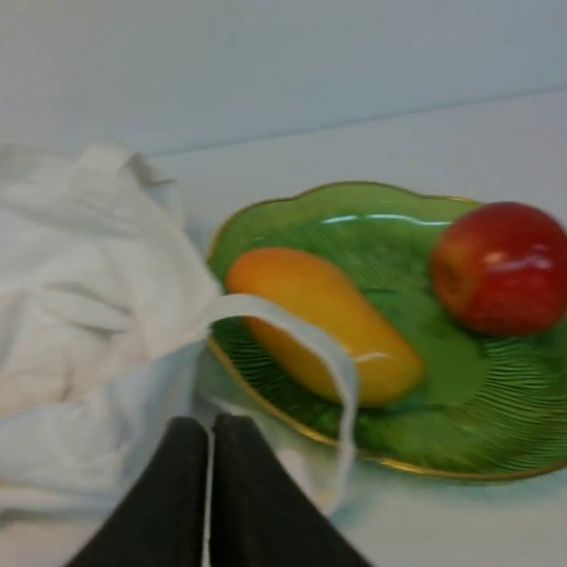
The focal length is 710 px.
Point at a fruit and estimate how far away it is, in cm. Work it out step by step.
Position in the image: (505, 266)
Endpoints: (505, 202), (505, 335)
Apparent size = 335 - 202 = 133 px
True size ≈ 7.8 cm
Distance = focal length * true size / apparent size = 710 * 7.8 / 133 = 41.6 cm
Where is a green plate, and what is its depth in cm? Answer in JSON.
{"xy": [523, 402], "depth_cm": 39.8}
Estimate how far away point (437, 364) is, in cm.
42.1
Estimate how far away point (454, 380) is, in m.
0.41
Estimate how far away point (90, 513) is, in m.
0.28
